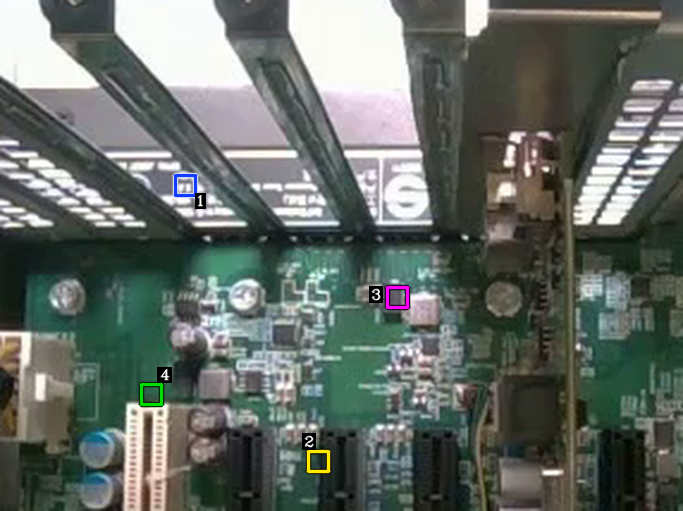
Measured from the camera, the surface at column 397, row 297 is 8.5 in away.
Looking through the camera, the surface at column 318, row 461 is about 8.2 in away.
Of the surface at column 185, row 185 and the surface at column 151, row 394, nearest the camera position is the surface at column 185, row 185.
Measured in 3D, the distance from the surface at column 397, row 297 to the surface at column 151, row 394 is 2.4 in.
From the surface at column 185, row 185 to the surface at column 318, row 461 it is 2.7 in.
